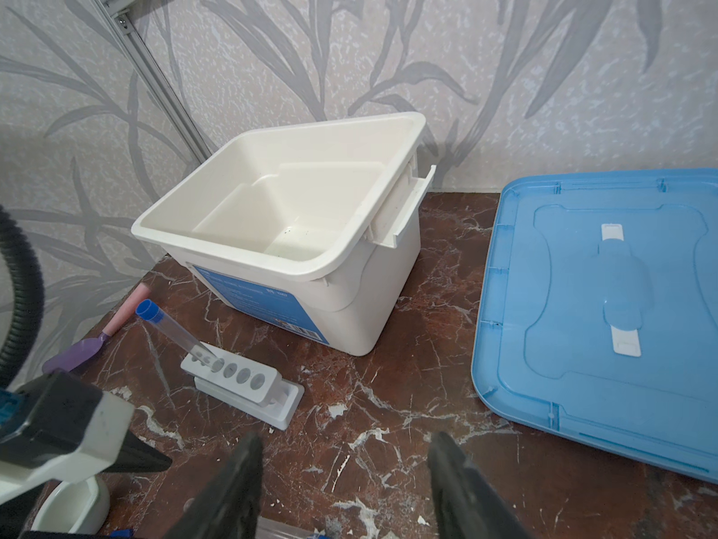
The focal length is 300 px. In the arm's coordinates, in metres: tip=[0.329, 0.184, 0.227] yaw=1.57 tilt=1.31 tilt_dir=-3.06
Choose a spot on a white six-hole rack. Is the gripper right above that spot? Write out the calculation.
White six-hole rack: at (243, 380)
Where the gripper would land: below the picture
Offset right in the picture: about -0.173 m
Offset up in the picture: about 0.143 m
Picture right, in the arm's axes = (cos(yaw), sin(yaw)) = (cos(1.57), sin(1.57)) = (0.001, 1.000)
Picture up, in the arm's axes = (-sin(yaw), cos(yaw)) = (-1.000, 0.001)
Move = offset right * picture right + offset up * picture up = -0.173 * (0.001, 1.000) + 0.143 * (-1.000, 0.001) = (-0.143, -0.173) m
Target = tip + move = (0.329, 0.184) + (-0.143, -0.173) = (0.186, 0.011) m
Distance to move = sqrt((-0.143)^2 + (-0.173)^2) = 0.224 m
Lined up (within 0.02 m)? 0.224 >= 0.02, so no
